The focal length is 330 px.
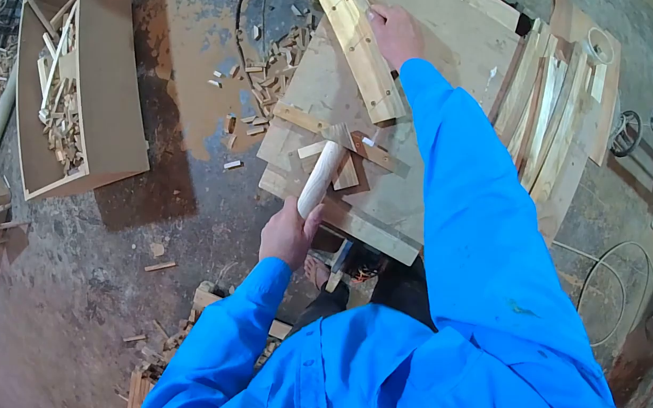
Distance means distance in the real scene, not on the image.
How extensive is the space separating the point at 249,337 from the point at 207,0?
169.4 cm

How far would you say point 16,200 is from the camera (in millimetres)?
1673

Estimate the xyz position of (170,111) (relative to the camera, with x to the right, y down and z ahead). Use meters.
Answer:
(-0.759, -0.477, 1.456)

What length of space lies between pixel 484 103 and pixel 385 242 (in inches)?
13.09

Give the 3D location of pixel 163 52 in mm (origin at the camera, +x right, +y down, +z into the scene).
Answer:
(-825, -829, 1444)

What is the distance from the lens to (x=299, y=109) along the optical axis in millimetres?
584

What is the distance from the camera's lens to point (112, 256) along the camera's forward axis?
1.591 m

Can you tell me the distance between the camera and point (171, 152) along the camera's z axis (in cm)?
148.9

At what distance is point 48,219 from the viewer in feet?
5.299

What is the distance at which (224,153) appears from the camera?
144.6 centimetres

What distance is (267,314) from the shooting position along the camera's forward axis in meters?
0.474

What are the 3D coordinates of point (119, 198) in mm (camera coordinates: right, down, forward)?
(-1127, -48, 1544)

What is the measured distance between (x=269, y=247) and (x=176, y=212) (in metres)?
1.168

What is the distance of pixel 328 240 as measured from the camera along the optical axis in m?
0.925

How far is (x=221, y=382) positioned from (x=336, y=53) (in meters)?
0.573

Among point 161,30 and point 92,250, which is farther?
point 92,250

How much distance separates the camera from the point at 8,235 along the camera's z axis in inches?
66.30

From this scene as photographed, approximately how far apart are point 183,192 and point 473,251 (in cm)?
148.6

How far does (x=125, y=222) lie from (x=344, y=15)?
1.596 metres
